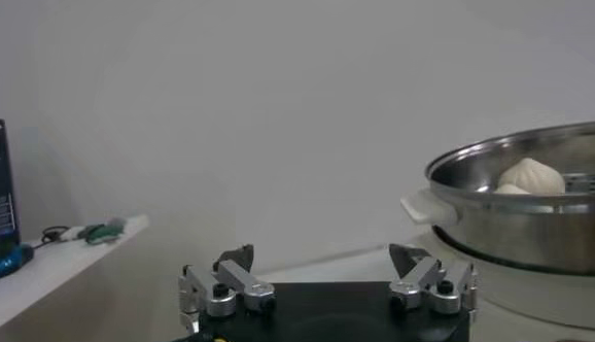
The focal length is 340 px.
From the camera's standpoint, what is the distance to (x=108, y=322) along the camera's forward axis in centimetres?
84.1

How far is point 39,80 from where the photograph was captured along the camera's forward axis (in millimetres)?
749

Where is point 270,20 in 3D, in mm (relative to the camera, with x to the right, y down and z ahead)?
(-54, -300, 677)

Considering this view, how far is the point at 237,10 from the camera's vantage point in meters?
0.680

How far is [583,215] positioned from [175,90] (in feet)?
2.291

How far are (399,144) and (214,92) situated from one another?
40.2 cm

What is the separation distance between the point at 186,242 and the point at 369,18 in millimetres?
622

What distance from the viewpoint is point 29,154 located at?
0.783 m

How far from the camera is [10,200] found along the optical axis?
659mm

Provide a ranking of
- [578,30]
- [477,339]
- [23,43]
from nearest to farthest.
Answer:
[477,339] < [578,30] < [23,43]

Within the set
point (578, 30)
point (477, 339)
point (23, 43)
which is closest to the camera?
point (477, 339)

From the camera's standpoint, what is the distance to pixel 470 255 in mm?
349

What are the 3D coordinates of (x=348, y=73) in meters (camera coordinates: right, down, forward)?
(0.103, -0.195, 0.682)

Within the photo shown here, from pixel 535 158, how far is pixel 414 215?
26.0 centimetres

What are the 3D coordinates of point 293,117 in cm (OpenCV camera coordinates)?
(-0.7, -11.0, 71.0)

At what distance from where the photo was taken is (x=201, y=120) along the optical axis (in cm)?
72.9

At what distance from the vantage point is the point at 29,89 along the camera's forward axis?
0.754 metres

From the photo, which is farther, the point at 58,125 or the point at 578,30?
the point at 58,125

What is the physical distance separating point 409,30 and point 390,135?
0.206 metres

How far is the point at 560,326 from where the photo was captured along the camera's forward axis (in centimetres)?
30.4

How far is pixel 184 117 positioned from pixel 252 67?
0.182 metres

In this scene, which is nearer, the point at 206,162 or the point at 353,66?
the point at 353,66

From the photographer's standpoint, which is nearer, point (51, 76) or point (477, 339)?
point (477, 339)
